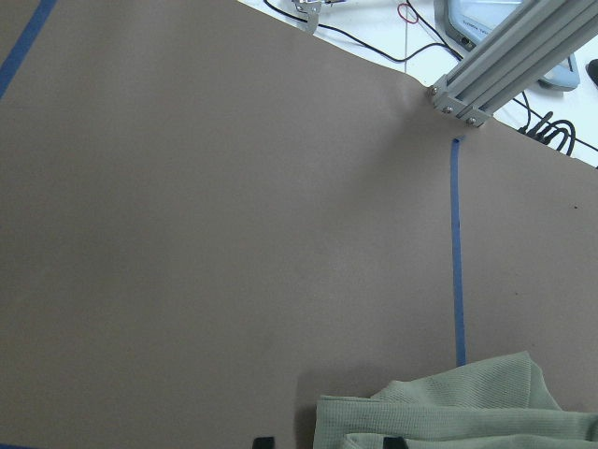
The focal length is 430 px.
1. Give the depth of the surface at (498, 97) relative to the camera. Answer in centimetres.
About 45.1 cm
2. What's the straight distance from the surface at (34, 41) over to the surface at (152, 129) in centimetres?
About 10.6 cm
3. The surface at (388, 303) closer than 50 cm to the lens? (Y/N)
Y
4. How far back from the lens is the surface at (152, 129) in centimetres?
About 33.5 cm
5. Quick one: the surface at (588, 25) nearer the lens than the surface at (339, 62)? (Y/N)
Y
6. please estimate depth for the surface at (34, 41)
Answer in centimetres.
About 32.2 cm
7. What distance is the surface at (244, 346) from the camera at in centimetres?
About 30.1 cm
